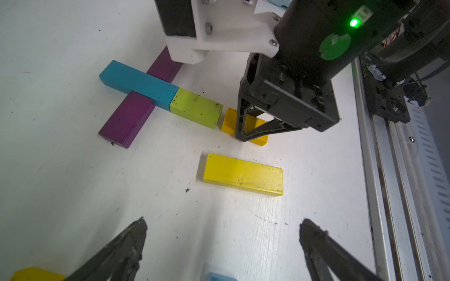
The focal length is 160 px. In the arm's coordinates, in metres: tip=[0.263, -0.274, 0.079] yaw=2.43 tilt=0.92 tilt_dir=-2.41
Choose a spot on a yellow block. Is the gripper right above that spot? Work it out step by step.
Yellow block: at (228, 172)
Going straight down, the gripper lands at: (211, 223)
Gap right in the image ~ 0.016 m
Gap up in the image ~ 0.047 m
Image right, in the arm's axes = (cos(yaw), sin(yaw)) = (cos(2.43), sin(2.43)) = (-0.757, 0.653)
Image up, in the arm's axes = (-sin(yaw), cos(yaw)) = (-0.653, -0.757)
Move = gap right * image right + gap up * image up = 0.016 * (-0.757, 0.653) + 0.047 * (-0.653, -0.757) = (-0.043, -0.025) m
New position = tip + move = (0.263, -0.274) + (-0.043, -0.025) = (0.220, -0.299) m
Length of the move = sqrt((-0.043)**2 + (-0.025)**2) = 0.050 m
Lined up (within 0.02 m)? 0.050 >= 0.02, so no
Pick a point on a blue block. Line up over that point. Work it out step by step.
Blue block: at (119, 76)
Going straight down, the gripper lands at: (211, 223)
Gap right in the image ~ -0.119 m
Gap up in the image ~ 0.151 m
Image right, in the arm's axes = (cos(yaw), sin(yaw)) = (cos(2.43), sin(2.43)) = (-0.757, 0.653)
Image up, in the arm's axes = (-sin(yaw), cos(yaw)) = (-0.653, -0.757)
Move = gap right * image right + gap up * image up = -0.119 * (-0.757, 0.653) + 0.151 * (-0.653, -0.757) = (-0.009, -0.192) m
New position = tip + move = (0.263, -0.274) + (-0.009, -0.192) = (0.254, -0.466) m
Length of the move = sqrt((-0.009)**2 + (-0.192)**2) = 0.192 m
Lined up before the move (within 0.02 m)? 0.192 >= 0.02, so no
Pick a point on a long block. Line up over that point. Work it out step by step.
Long block: at (189, 105)
Going straight down, the gripper lands at: (211, 223)
Gap right in the image ~ -0.031 m
Gap up in the image ~ 0.122 m
Image right, in the arm's axes = (cos(yaw), sin(yaw)) = (cos(2.43), sin(2.43)) = (-0.757, 0.653)
Image up, in the arm's axes = (-sin(yaw), cos(yaw)) = (-0.653, -0.757)
Move = gap right * image right + gap up * image up = -0.031 * (-0.757, 0.653) + 0.122 * (-0.653, -0.757) = (-0.056, -0.113) m
New position = tip + move = (0.263, -0.274) + (-0.056, -0.113) = (0.207, -0.387) m
Length of the move = sqrt((-0.056)**2 + (-0.113)**2) = 0.126 m
Lined up before the move (within 0.02 m)? 0.126 >= 0.02, so no
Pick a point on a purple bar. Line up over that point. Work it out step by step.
Purple bar: at (164, 68)
Going straight down, the gripper lands at: (211, 223)
Gap right in the image ~ -0.069 m
Gap up in the image ~ 0.175 m
Image right, in the arm's axes = (cos(yaw), sin(yaw)) = (cos(2.43), sin(2.43)) = (-0.757, 0.653)
Image up, in the arm's axes = (-sin(yaw), cos(yaw)) = (-0.653, -0.757)
Move = gap right * image right + gap up * image up = -0.069 * (-0.757, 0.653) + 0.175 * (-0.653, -0.757) = (-0.062, -0.178) m
New position = tip + move = (0.263, -0.274) + (-0.062, -0.178) = (0.201, -0.452) m
Length of the move = sqrt((-0.062)**2 + (-0.178)**2) = 0.188 m
Lined up before the move (within 0.02 m)? 0.188 >= 0.02, so no
